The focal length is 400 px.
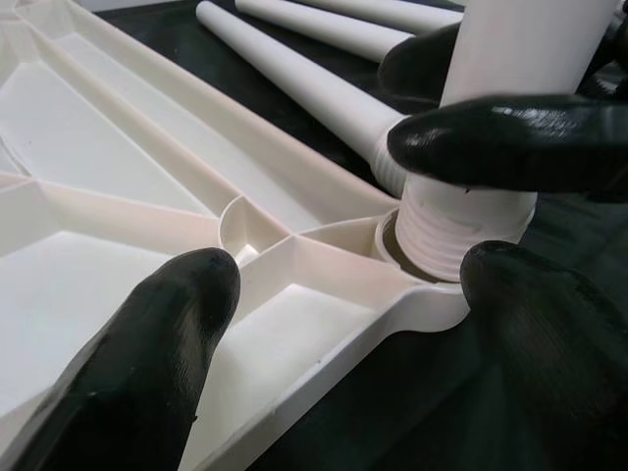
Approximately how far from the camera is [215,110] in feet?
0.839

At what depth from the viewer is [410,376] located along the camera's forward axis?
0.148 meters

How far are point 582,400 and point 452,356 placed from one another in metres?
0.096

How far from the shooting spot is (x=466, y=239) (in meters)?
0.137

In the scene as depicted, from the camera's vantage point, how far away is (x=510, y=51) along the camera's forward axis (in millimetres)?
99

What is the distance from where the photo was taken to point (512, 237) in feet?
0.444

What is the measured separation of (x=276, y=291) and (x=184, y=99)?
18.0 centimetres

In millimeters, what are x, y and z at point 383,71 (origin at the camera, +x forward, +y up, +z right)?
(171, 70, 28)

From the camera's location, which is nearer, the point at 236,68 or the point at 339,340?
the point at 339,340

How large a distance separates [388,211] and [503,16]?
9.5cm

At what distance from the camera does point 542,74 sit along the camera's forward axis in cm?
10.0

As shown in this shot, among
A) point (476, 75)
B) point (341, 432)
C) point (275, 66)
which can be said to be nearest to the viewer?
point (476, 75)

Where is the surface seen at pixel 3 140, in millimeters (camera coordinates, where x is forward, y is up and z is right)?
(235, 55, -186)

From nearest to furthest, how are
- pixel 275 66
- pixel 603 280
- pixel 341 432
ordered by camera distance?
pixel 341 432
pixel 603 280
pixel 275 66

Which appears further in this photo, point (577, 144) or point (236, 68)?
point (236, 68)

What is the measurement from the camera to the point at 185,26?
16.14 inches

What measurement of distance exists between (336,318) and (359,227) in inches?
1.61

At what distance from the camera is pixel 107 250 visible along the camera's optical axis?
0.179 metres

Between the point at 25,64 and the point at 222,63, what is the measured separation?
0.153 meters

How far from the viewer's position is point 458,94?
0.114 metres

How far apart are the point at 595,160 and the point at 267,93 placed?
263mm

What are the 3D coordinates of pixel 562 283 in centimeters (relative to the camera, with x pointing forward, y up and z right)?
(7.1, -0.9, 4.4)

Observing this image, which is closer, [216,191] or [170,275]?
[170,275]
